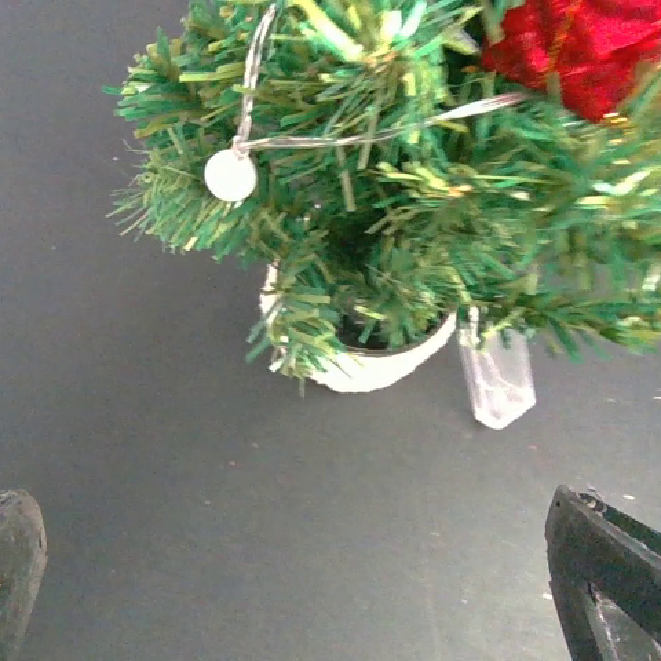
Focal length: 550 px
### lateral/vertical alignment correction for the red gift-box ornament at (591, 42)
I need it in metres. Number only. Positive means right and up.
[+0.065, +0.078]

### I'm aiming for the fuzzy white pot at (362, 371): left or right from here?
right

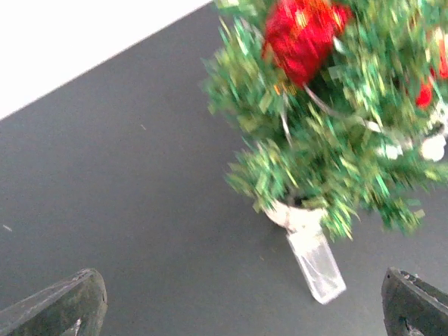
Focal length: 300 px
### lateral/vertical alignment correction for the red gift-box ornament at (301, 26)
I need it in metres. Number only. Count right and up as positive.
[+0.028, +0.078]

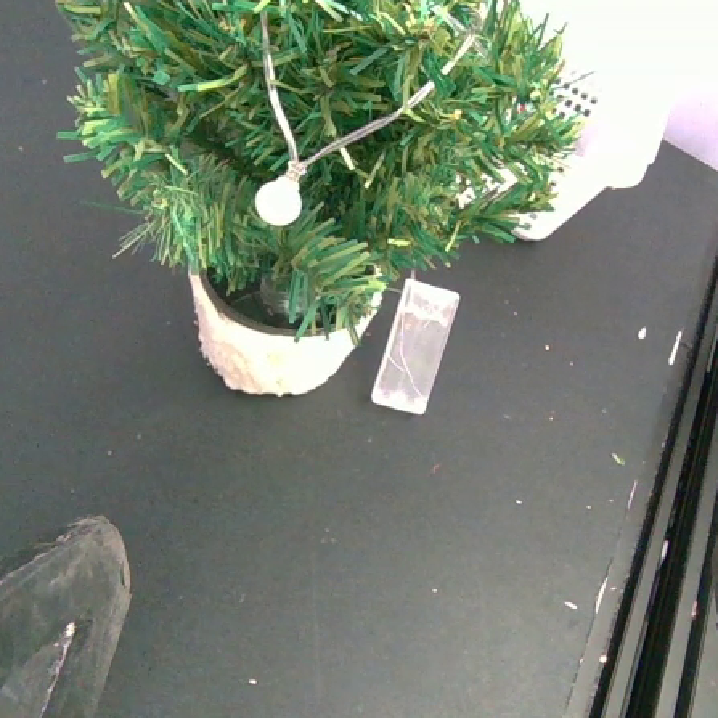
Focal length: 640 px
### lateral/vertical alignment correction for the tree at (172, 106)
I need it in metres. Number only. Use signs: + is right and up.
[-0.092, +0.048]

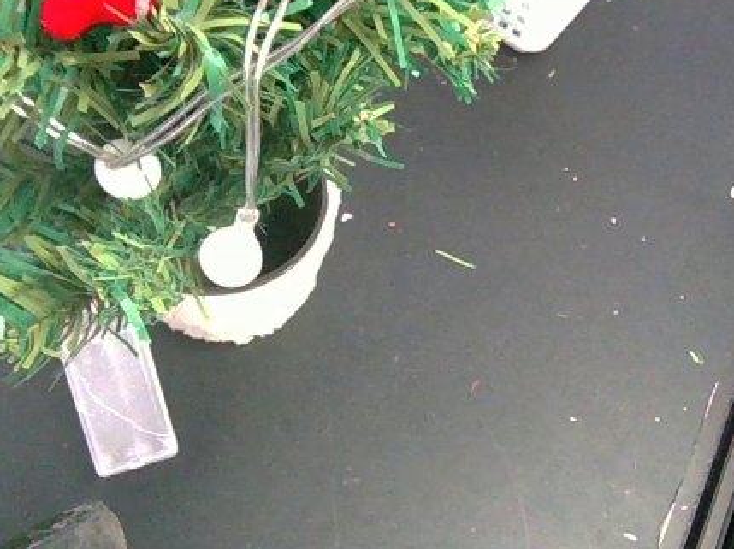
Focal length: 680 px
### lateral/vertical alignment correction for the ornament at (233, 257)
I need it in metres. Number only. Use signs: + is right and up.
[-0.054, +0.010]

